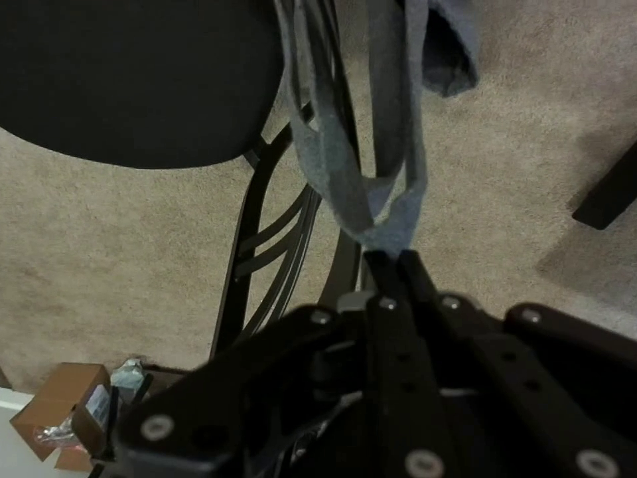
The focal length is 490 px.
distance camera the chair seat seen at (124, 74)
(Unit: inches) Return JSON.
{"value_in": 24.5}
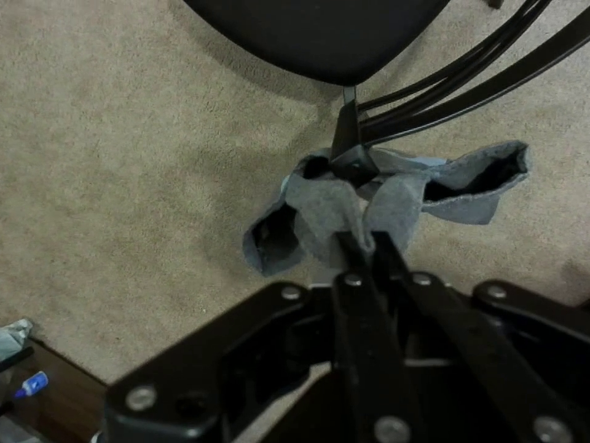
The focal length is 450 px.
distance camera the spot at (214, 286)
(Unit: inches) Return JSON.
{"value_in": 51.8}
